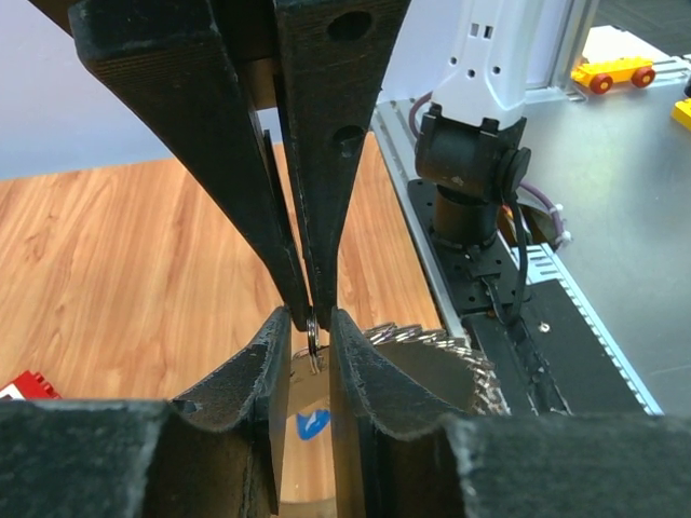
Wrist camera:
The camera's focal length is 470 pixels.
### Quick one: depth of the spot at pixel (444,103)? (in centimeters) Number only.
38.2

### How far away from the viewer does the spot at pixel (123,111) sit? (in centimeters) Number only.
66.2

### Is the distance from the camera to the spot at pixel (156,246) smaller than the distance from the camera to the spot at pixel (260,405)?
nope

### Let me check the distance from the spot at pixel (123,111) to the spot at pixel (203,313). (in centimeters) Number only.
39.4

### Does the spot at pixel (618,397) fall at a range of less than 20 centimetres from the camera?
nope

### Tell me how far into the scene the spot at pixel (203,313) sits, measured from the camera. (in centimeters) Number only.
44.3

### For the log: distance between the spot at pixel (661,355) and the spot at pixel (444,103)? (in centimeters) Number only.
27.1

